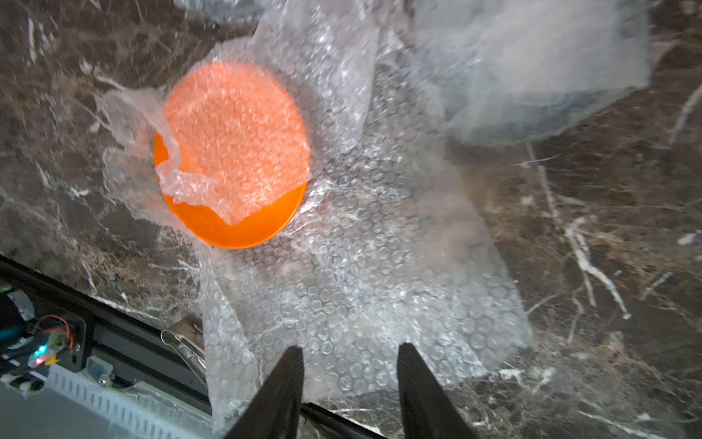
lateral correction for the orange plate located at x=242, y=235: left
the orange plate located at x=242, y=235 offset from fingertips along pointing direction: 134 mm
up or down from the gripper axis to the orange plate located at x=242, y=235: down
